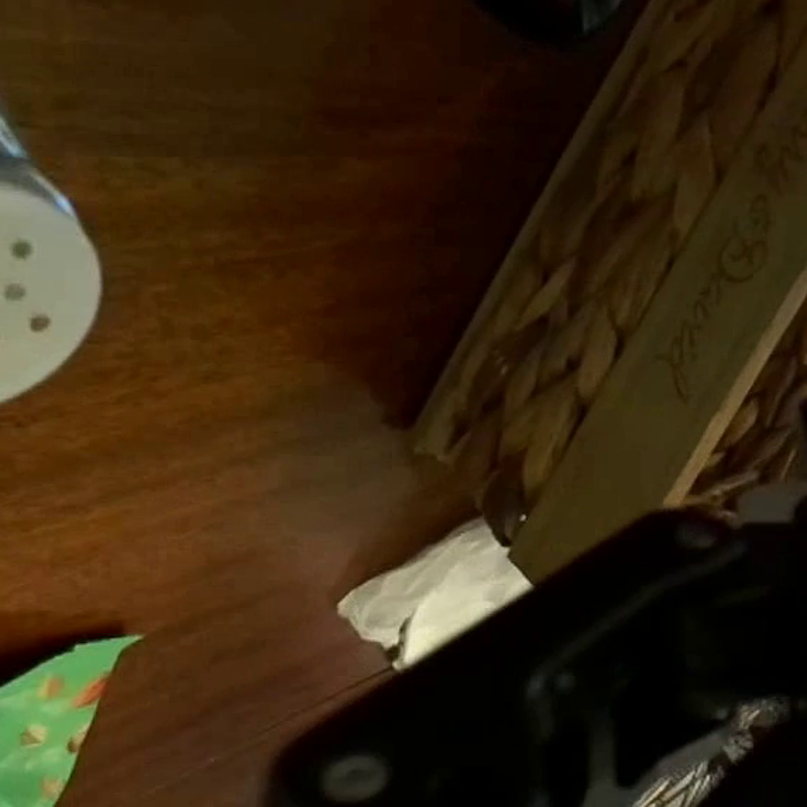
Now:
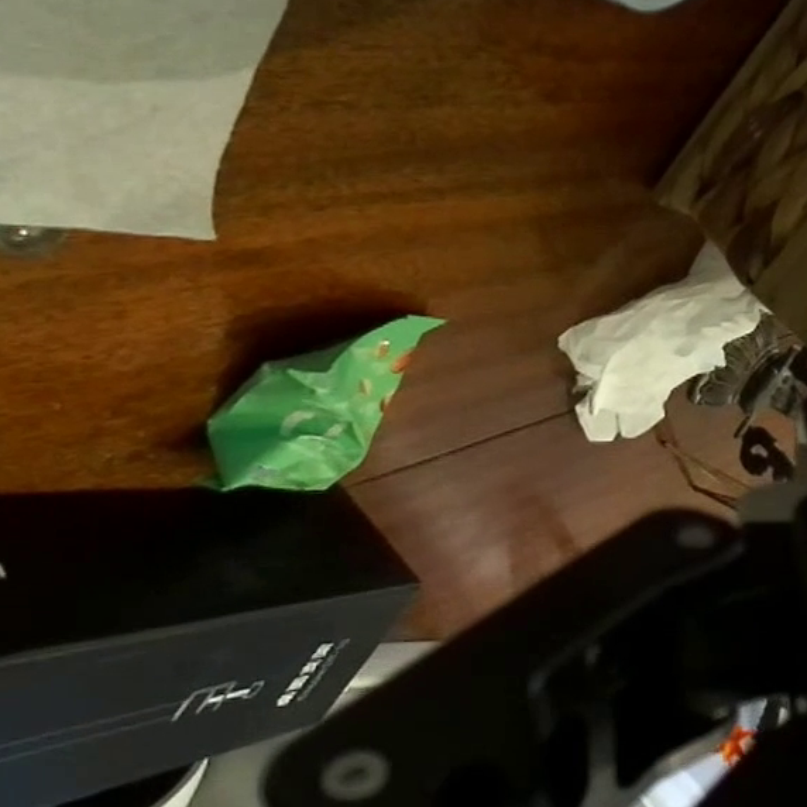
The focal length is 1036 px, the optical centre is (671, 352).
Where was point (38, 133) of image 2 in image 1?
out of view
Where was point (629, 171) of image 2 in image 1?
[381, 419]
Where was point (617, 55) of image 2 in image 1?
[296, 316]
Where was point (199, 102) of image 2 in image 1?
out of view
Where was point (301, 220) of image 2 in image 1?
out of view
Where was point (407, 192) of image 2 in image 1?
[25, 519]
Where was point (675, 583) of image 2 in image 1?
on the gripper
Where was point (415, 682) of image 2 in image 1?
on the gripper
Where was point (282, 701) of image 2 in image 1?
out of view
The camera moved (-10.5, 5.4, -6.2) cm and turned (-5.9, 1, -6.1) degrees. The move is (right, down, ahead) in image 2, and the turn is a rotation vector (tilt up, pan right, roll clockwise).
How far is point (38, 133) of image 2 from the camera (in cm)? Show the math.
Match in image 1: out of view, so can't triangulate
Depth by eye: about 25.6 cm
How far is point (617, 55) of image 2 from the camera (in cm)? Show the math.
Match in image 1: (296, 316)
Lens distortion: small
With the camera's turn undone = (296, 316) rotated by (5.9, -1, 6.1) degrees = (283, 167)
Shift in x = 283 - 617 = -334 px
Pixels from centre = 283 - 671 = -388 px
Depth = (focal length * move right - pixels from centre * move ahead) / shift = (1036 * (-10.5) - (-388) * (-6.2)) / (-334) = (-10878 - 2405.6) / (-334) = -13283.6 / (-334) = 39.8 cm
